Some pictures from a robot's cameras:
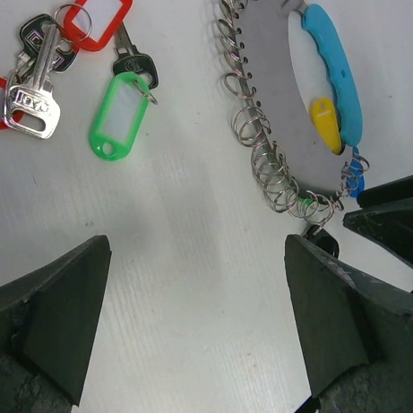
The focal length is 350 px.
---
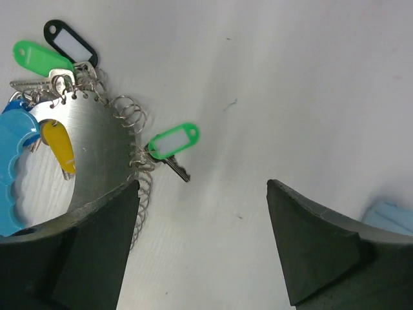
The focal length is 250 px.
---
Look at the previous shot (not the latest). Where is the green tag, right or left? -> Left
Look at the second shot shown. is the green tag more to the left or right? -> Left
